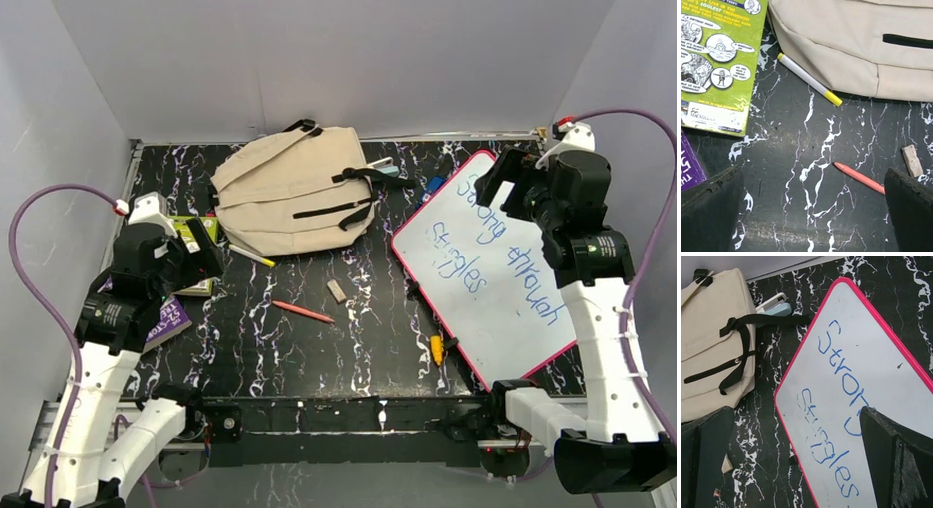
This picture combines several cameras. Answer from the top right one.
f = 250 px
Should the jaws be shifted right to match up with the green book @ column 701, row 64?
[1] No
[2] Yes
[1]

